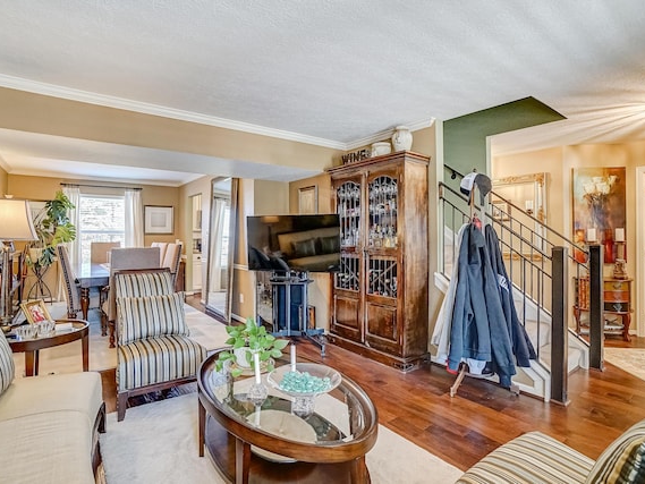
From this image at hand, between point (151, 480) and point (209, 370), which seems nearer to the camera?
point (151, 480)

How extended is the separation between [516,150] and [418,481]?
4.62 metres

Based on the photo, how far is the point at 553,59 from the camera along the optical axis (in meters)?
2.48

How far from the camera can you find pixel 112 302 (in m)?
4.03

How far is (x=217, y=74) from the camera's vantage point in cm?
265

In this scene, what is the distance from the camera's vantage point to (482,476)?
133cm

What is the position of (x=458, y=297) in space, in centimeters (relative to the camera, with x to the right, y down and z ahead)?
(108, 44, 295)

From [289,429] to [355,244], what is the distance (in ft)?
8.61

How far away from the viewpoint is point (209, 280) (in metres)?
6.35

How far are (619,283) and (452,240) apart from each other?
95.9 inches

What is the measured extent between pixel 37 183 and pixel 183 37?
6.35 metres

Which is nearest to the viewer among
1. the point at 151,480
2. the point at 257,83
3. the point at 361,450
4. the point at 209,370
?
the point at 361,450

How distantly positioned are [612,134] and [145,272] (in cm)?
552

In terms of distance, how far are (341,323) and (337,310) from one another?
0.17 m

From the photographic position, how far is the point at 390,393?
9.90ft

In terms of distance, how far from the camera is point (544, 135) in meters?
4.41

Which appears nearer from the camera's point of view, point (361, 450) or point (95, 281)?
point (361, 450)

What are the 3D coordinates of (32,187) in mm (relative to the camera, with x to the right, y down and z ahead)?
(-5343, -1000, 6629)

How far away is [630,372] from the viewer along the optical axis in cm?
349

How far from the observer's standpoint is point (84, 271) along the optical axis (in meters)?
5.48

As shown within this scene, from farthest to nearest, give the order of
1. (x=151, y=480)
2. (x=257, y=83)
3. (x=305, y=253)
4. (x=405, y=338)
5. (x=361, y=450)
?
1. (x=305, y=253)
2. (x=405, y=338)
3. (x=257, y=83)
4. (x=151, y=480)
5. (x=361, y=450)

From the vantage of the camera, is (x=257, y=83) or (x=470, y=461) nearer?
(x=470, y=461)

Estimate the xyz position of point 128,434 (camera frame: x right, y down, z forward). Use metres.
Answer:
(-1.24, 1.23, 2.32)
